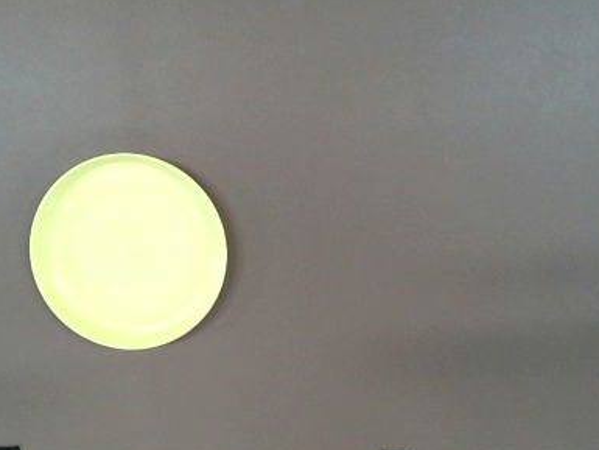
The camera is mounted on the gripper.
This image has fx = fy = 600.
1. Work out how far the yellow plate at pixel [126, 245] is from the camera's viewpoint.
Roughly 565 millimeters.
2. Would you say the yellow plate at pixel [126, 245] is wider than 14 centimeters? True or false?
True.
